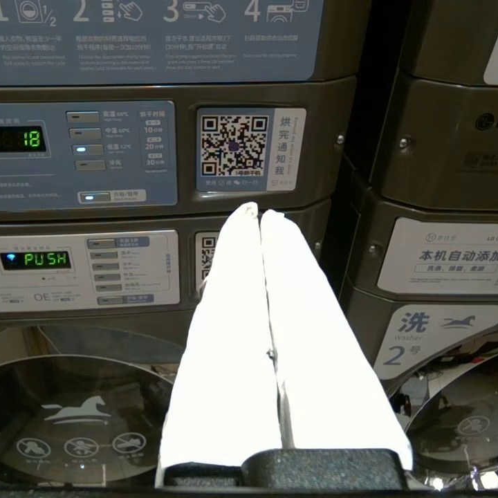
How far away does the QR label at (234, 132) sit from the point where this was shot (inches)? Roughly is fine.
The distance between the camera and the QR label at (234, 132) comes out to 16 in.

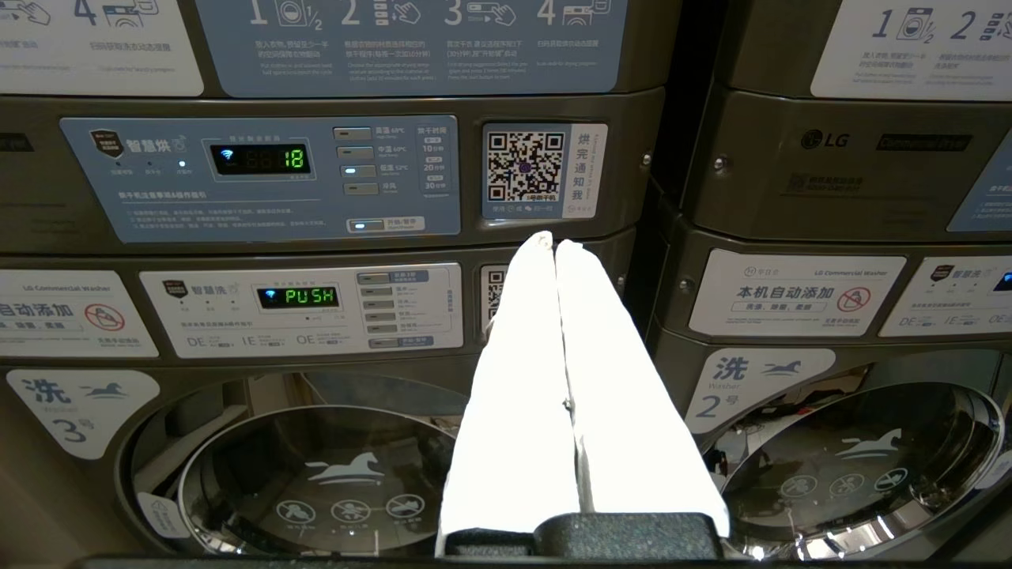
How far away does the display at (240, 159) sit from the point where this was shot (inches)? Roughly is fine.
The distance between the camera and the display at (240, 159) comes out to 15 in.

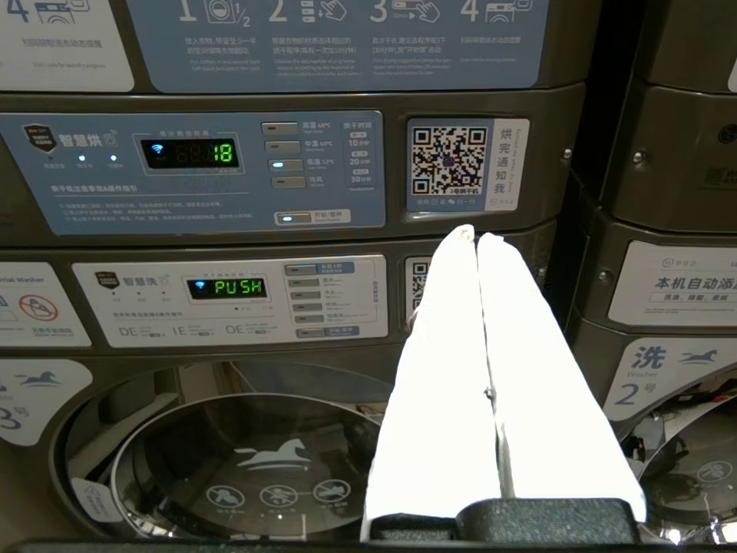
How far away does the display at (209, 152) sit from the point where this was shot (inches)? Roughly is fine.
The distance between the camera and the display at (209, 152) comes out to 15 in.

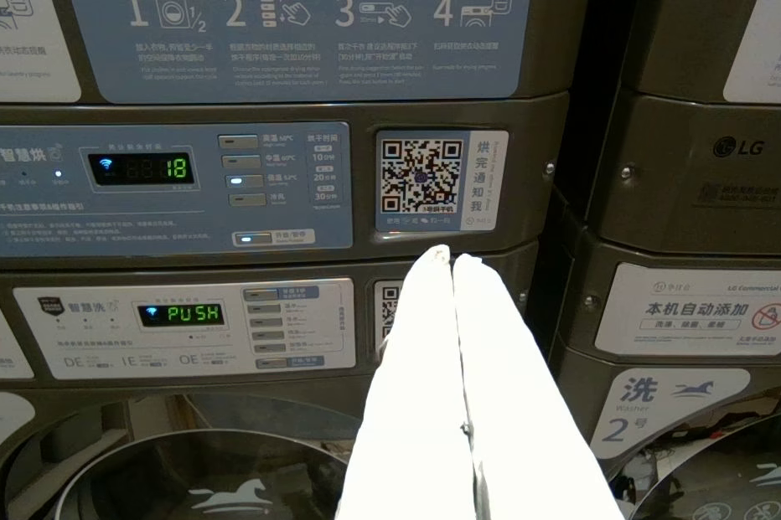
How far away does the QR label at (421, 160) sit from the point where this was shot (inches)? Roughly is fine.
The distance between the camera and the QR label at (421, 160) comes out to 16 in.

